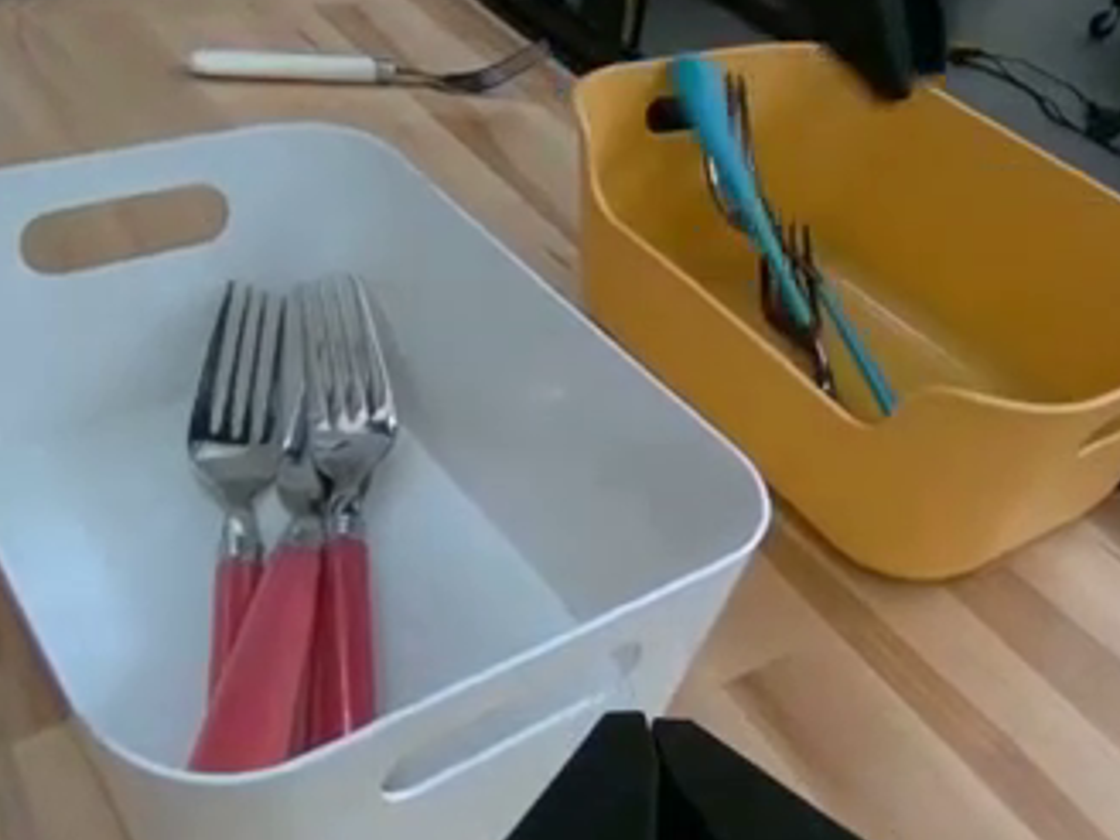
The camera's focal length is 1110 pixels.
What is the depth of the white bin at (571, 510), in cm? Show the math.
Real span ≈ 16.0 cm
Edge pixels: (22, 607), (592, 327)
Span in pixels = √((592 - 22)² + (607 - 327)²) = 635 px
Distance from the camera = focal length · real span / span in pixels = 1110 · 16.0 / 635 = 28.0 cm
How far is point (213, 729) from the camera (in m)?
0.23
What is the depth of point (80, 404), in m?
0.32
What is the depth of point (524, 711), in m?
0.22
